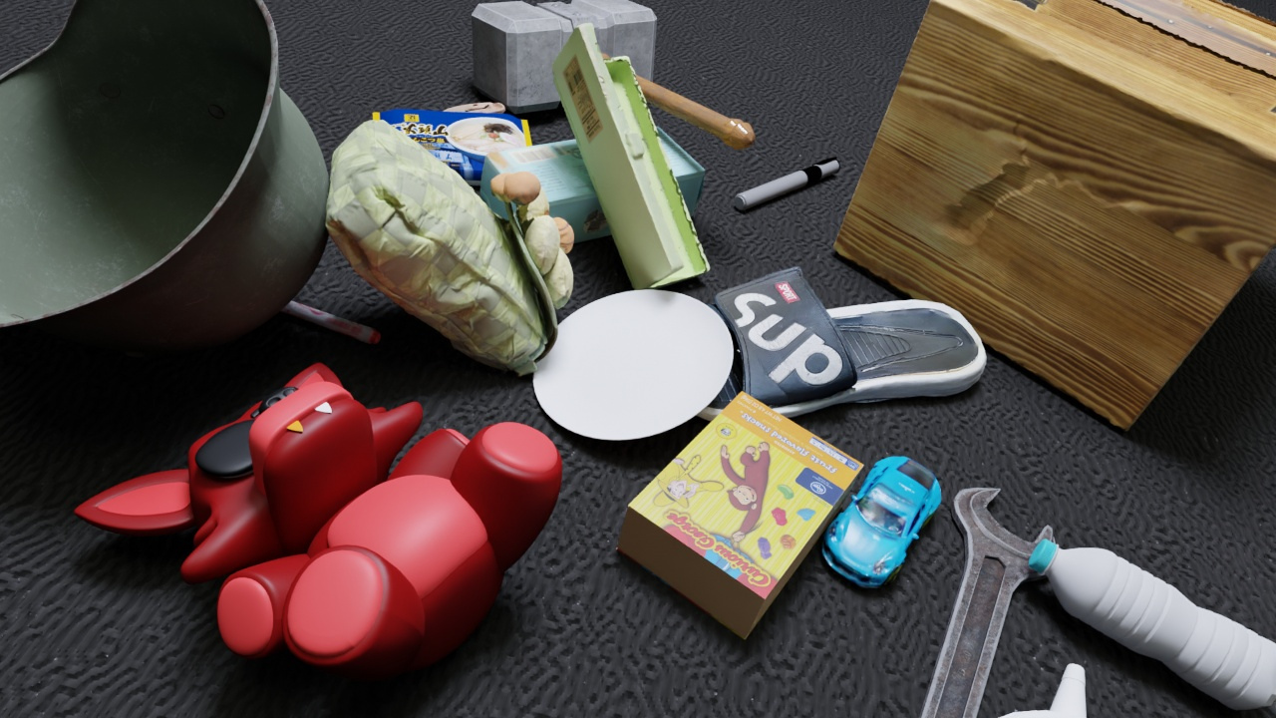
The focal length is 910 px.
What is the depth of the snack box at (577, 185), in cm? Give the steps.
Endpoints: (487, 203), (704, 169)
Physical span ≈ 18.1 cm
Span in the image = √((704 − 487)² + (203 − 169)²) = 220 px
Depth = focal length × physical span ÷ span in the image = 910 × 18.1 ÷ 220 = 74.9 cm
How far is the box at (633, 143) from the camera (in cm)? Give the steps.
Endpoints: (574, 28), (672, 283)
Physical span ≈ 20.5 cm
Span in the image = √((672 − 574)² + (283 − 28)²) = 273 px
Depth = focal length × physical span ÷ span in the image = 910 × 20.5 ÷ 273 = 68.3 cm
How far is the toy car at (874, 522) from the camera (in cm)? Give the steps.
Endpoints: (918, 462), (845, 578)
Physical span ≈ 8.4 cm
Span in the image = √((918 − 845)² + (578 − 462)²) = 137 px
Depth = focal length × physical span ÷ span in the image = 910 × 8.4 ÷ 137 = 55.8 cm
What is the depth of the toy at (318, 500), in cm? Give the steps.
Endpoints: (79, 505), (481, 622)
Physical span ≈ 20.8 cm
Span in the image = √((481 − 79)² + (622 − 505)²) = 419 px
Depth = focal length × physical span ÷ span in the image = 910 × 20.8 ÷ 419 = 45.2 cm
